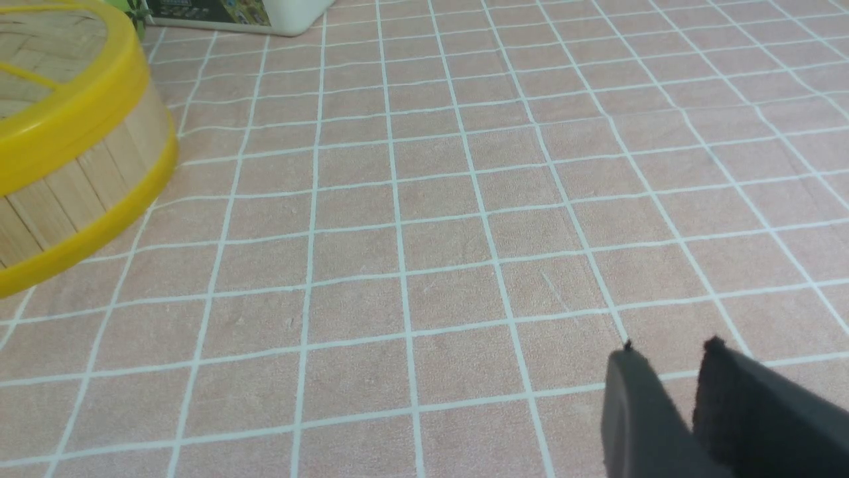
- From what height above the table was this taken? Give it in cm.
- Roughly 21.8 centimetres.
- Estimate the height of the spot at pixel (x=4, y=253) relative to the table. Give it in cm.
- Roughly 2.3 centimetres.
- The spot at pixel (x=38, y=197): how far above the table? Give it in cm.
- Roughly 4.4 centimetres.
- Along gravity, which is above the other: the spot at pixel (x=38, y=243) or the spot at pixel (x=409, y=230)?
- The spot at pixel (x=38, y=243).
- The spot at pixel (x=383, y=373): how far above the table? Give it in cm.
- Roughly 0.0 centimetres.
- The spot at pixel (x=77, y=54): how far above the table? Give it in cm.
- Roughly 8.1 centimetres.
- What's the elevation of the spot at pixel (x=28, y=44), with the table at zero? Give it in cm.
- Roughly 8.5 centimetres.
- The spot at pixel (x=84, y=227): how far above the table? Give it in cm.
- Roughly 1.6 centimetres.
